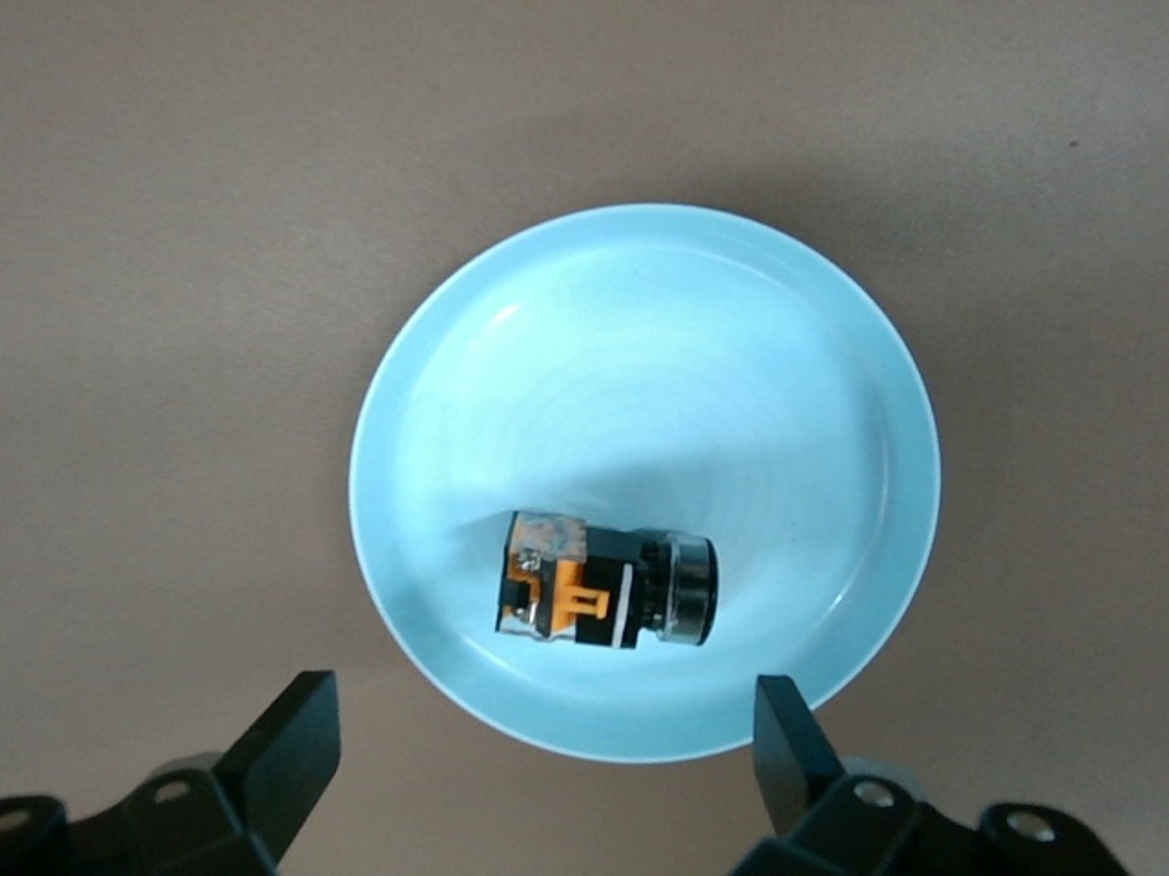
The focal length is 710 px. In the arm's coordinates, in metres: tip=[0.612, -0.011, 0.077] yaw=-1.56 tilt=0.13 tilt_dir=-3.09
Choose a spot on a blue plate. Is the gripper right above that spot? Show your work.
Blue plate: at (660, 365)
Where the gripper would land: (554, 620)
Gap right in the image ≈ 0.034 m
Gap up in the image ≈ 0.072 m
Image right, in the arm's axes = (cos(yaw), sin(yaw)) = (cos(-1.56), sin(-1.56)) = (0.011, -1.000)
Image up, in the arm's axes = (-sin(yaw), cos(yaw)) = (1.000, 0.011)
Move = gap right × image right + gap up × image up = 0.034 × (0.011, -1.000) + 0.072 × (1.000, 0.011) = (0.072, -0.033) m
Goal = tip + move = (0.612, -0.011) + (0.072, -0.033) = (0.684, -0.044) m
Length of the move = √(0.072² + (-0.033)²) = 0.079 m
Lined up (within 0.02 m)? 0.079 ≥ 0.02, so no
